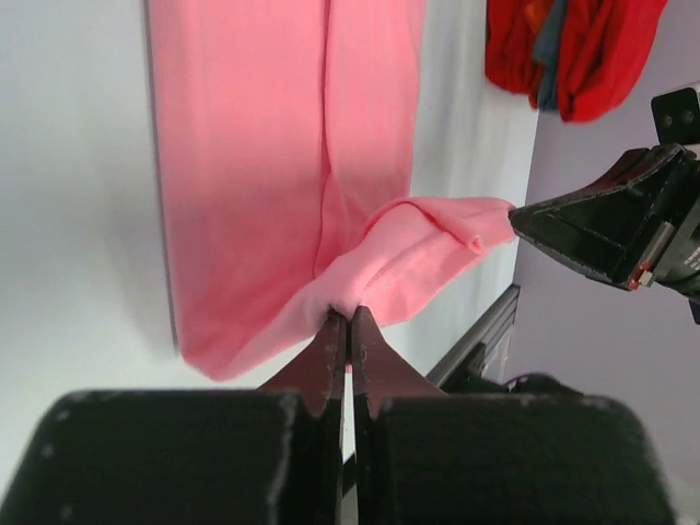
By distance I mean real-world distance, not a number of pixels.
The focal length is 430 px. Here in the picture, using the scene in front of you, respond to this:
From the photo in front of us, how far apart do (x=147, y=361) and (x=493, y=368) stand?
0.695 m

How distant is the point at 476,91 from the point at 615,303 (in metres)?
0.498

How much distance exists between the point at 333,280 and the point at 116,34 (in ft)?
0.362

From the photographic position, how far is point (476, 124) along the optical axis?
1.472 ft

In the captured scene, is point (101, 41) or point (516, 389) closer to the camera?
point (101, 41)

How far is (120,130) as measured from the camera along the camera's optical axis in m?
0.151

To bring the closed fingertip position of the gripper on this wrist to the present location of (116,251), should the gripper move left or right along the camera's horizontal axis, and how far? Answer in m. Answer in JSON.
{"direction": "left", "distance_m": 0.086}

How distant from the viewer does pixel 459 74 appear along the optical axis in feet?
1.272

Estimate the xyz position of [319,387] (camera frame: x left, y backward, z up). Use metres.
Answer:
(0.006, -0.079, -0.023)

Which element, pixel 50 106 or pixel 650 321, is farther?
pixel 650 321

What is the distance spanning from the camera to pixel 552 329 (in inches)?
31.37

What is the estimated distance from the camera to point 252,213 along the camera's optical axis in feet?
0.678

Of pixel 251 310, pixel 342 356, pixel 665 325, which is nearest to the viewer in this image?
pixel 342 356

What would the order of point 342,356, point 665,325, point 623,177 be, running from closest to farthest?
point 342,356 → point 623,177 → point 665,325

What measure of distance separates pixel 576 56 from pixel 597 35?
2.2 centimetres

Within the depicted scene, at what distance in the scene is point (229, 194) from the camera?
0.192 meters

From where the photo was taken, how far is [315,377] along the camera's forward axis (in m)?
0.084

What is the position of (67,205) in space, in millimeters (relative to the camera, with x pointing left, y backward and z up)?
(95, -141, 19)

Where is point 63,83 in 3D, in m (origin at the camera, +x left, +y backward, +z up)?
(0.091, -0.133, 0.056)

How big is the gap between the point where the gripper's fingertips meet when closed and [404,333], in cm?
26.8

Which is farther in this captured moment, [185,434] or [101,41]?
[101,41]

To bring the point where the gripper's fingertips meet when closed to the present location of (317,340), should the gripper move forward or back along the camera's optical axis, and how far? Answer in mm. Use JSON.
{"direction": "back", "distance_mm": 41}

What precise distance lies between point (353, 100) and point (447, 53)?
0.504 ft

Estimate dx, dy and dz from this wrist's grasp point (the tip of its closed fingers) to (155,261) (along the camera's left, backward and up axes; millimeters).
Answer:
(78, -24, 18)

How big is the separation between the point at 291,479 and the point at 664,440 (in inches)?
36.93

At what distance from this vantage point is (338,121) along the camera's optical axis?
245 mm

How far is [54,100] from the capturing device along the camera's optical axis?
132mm
